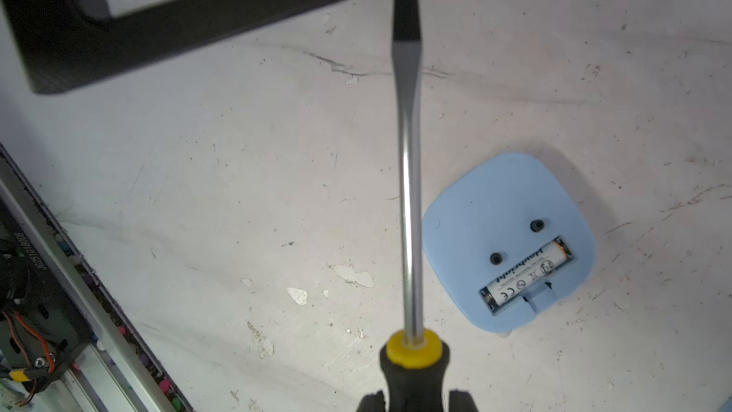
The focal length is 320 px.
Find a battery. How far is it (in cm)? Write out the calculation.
Position in the image: (529, 273)
Edge pixels: (486, 303), (566, 245)
Size in pixels = √((566 - 486)² + (303 - 245)²) = 99 px
Physical size ≈ 5.6 cm
Distance = focal length × physical size / size in pixels = 320 × 5.6 / 99 = 18.1 cm
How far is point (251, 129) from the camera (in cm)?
26.4
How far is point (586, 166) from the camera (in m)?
0.22
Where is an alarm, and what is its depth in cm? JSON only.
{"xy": [475, 209], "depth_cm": 19.2}
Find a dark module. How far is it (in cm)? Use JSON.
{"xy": [41, 273], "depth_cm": 28.6}
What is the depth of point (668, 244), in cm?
20.9
